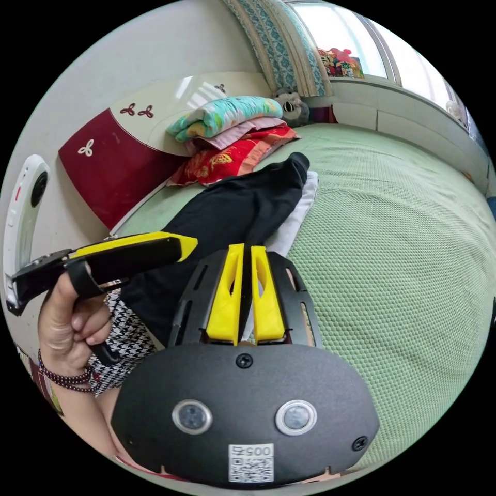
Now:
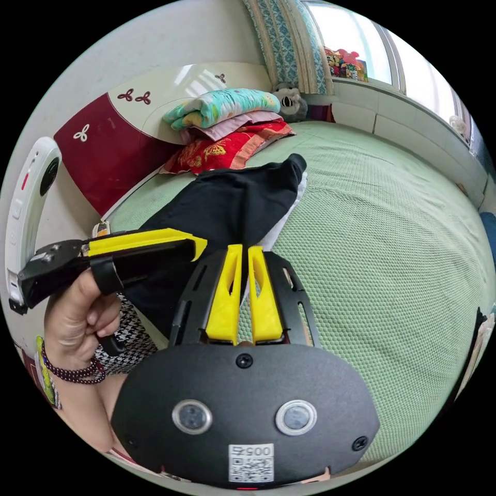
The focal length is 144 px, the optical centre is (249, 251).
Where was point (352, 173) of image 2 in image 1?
[363, 172]
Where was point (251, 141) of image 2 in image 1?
[257, 148]
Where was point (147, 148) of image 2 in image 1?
[154, 162]
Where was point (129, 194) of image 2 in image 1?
[138, 207]
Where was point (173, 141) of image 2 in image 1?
[179, 153]
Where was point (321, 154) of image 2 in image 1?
[329, 155]
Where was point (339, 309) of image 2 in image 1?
[365, 319]
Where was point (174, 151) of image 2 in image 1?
[180, 163]
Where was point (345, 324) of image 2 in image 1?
[373, 334]
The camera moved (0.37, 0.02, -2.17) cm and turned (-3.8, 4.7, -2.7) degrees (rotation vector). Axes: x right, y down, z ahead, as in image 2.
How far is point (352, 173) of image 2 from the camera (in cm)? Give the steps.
Match in image 1: (363, 172)
Lens distortion: too large to triangulate
Estimated depth ≈ 35.6 cm
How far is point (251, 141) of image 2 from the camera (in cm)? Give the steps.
Match in image 1: (257, 148)
Lens distortion: too large to triangulate
Estimated depth ≈ 50.5 cm
